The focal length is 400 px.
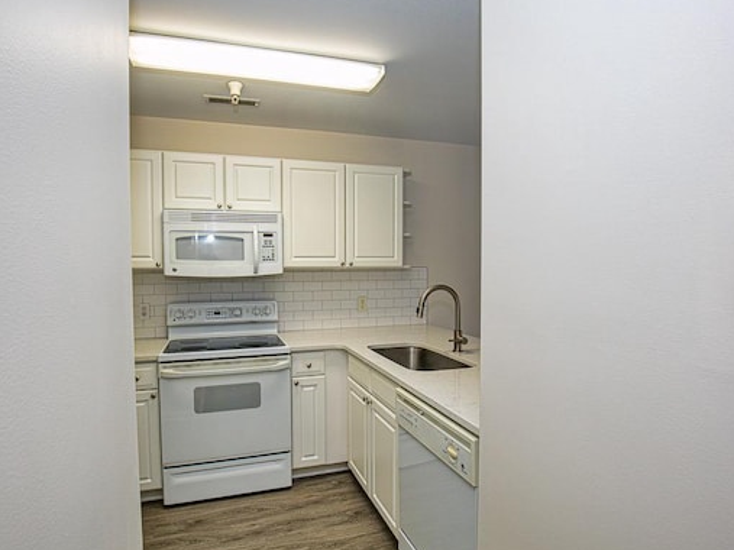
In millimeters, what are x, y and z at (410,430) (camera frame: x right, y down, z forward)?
(178, 659, 1713)

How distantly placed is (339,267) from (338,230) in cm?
26

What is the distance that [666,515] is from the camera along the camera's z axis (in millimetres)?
711

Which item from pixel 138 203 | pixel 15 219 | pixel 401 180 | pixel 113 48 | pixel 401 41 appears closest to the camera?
pixel 15 219

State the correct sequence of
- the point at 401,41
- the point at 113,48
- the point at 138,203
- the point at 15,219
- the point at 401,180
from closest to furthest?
the point at 15,219 → the point at 113,48 → the point at 401,41 → the point at 138,203 → the point at 401,180

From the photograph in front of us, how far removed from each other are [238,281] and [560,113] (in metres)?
2.47

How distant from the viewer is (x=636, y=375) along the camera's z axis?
0.76 metres

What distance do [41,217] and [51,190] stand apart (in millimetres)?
53

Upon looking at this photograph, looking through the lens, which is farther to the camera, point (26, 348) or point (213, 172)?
point (213, 172)

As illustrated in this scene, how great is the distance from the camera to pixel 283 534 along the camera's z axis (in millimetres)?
2118

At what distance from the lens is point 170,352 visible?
2.34 meters

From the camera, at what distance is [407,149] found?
3377mm

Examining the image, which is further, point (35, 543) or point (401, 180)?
point (401, 180)

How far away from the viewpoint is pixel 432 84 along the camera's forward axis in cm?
235

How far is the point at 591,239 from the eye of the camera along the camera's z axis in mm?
841

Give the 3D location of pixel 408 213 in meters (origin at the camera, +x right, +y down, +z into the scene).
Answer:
(0.34, -0.52, 3.40)

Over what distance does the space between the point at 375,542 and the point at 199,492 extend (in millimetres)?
1082

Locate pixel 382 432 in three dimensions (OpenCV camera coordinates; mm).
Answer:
(76, 816, 2094)

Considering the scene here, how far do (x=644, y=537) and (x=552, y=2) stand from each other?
109 centimetres

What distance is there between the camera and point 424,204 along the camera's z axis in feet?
11.3

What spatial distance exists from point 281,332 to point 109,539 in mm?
2204

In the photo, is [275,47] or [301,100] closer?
[275,47]

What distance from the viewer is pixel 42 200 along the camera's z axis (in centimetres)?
52
